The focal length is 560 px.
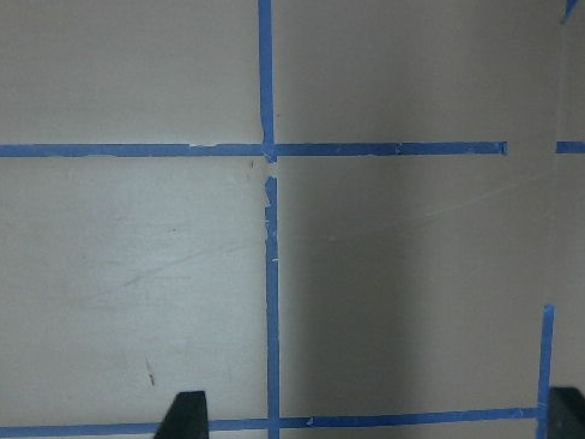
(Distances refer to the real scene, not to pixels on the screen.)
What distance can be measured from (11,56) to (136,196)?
13.8cm

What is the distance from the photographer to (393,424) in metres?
0.494

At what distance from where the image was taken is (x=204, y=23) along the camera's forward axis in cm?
42.6

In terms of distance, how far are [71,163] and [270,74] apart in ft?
0.561

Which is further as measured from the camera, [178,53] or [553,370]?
[553,370]

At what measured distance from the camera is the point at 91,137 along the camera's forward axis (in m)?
0.444

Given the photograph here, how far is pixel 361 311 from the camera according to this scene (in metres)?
0.473

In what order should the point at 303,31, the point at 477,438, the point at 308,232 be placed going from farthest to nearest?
the point at 477,438
the point at 308,232
the point at 303,31

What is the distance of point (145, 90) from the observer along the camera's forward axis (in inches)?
17.19

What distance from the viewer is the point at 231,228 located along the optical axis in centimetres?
45.9

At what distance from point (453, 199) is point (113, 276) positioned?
0.940ft

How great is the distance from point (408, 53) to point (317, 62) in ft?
0.238

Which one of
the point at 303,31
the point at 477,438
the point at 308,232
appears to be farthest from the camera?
the point at 477,438

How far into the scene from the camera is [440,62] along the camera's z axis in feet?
1.415

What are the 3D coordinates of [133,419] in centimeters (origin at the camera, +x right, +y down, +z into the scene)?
(-13.5, 17.1, 49.3)

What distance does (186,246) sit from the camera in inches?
18.17

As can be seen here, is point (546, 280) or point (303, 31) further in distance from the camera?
point (546, 280)

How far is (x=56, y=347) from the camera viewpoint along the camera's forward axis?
47.9 cm

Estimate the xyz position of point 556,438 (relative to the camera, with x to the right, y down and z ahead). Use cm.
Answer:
(6.6, 5.5, 13.6)

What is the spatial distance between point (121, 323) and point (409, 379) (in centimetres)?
25.0

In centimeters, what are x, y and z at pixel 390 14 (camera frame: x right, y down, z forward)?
(7.6, -15.9, 42.4)

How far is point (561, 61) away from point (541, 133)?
59 mm

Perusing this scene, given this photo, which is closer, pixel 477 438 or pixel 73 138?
pixel 73 138
